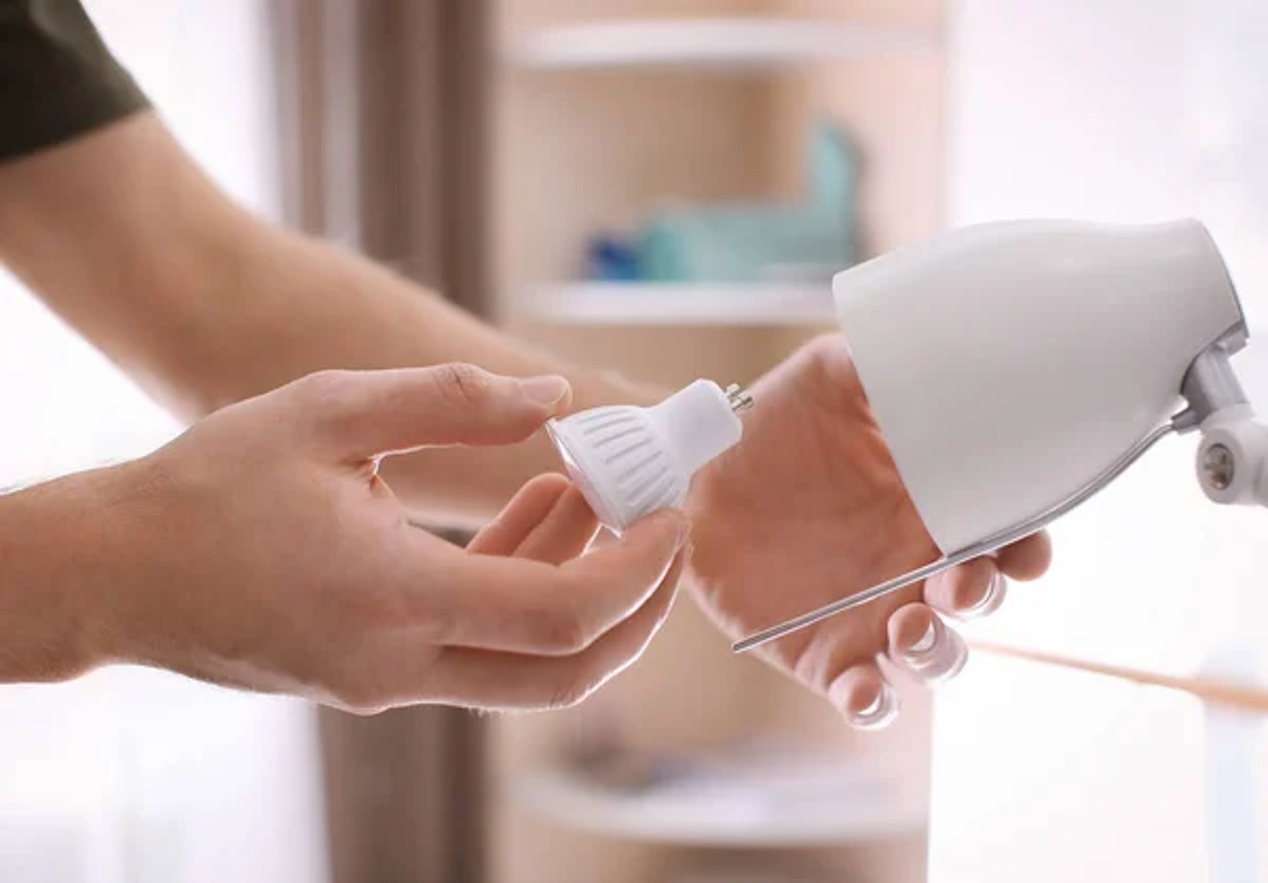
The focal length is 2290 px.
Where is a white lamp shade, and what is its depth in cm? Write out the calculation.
Location: (1028, 355)
Edges: (880, 423), (1226, 271)
Apparent span = √((1226 - 880)² + (423 - 271)²) = 378 px
Actual span ≈ 10.5 cm
Distance = focal length · actual span / apparent span = 2290 · 10.5 / 378 = 63.6 cm
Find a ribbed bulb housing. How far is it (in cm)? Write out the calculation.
Location: (647, 448)
Edges: (573, 480), (751, 404)
Apparent span = √((751 - 573)² + (480 - 404)²) = 194 px
Actual span ≈ 5.6 cm
Distance = focal length · actual span / apparent span = 2290 · 5.6 / 194 = 66.1 cm
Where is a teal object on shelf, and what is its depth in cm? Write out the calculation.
Location: (763, 229)
Edges: (641, 273), (854, 195)
Apparent span = √((854 - 641)² + (273 - 195)²) = 227 px
Actual span ≈ 18.6 cm
Distance = focal length · actual span / apparent span = 2290 · 18.6 / 227 = 187.6 cm
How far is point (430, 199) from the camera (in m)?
1.83
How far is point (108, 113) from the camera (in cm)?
90.4
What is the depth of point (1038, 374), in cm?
63.1
